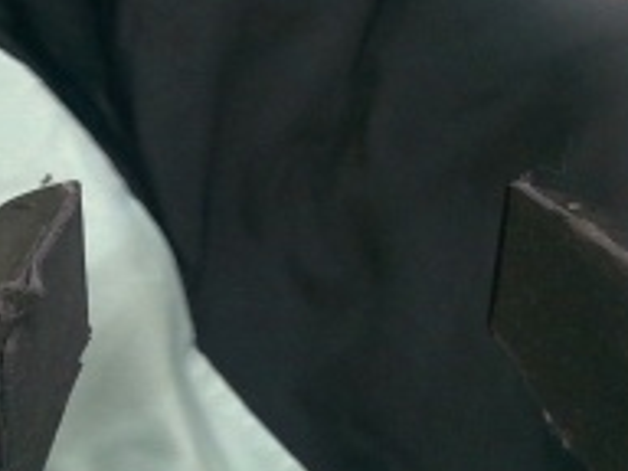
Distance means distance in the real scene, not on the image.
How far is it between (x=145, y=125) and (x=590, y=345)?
0.13m

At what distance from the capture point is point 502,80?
0.779 feet

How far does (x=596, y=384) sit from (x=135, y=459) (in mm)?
99

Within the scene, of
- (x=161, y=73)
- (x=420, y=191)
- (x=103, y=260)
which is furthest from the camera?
(x=420, y=191)

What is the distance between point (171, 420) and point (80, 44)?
3.77 inches

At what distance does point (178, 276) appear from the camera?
169 mm

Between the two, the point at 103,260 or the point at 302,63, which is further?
the point at 302,63

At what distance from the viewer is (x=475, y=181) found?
0.777ft

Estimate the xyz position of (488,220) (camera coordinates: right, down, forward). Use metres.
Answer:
(0.054, -0.005, 0.233)

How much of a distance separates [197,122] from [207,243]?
1.36 inches

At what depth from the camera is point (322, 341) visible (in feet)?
0.62

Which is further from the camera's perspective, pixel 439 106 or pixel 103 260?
pixel 439 106

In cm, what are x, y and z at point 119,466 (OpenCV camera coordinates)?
(-4.1, 4.9, 14.7)

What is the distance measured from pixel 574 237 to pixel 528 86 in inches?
6.20

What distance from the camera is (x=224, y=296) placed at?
0.18 m

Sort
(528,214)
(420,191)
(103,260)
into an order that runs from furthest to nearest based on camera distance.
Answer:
1. (420,191)
2. (103,260)
3. (528,214)

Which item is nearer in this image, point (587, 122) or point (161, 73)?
point (161, 73)

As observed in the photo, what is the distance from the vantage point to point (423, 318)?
0.21 meters

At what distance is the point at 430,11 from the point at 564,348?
0.567ft

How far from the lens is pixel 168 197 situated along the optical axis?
0.18 meters

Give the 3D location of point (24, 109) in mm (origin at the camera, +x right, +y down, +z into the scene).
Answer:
(-63, -28, 147)

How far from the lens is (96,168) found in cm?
15.3

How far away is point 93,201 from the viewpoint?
0.15 m
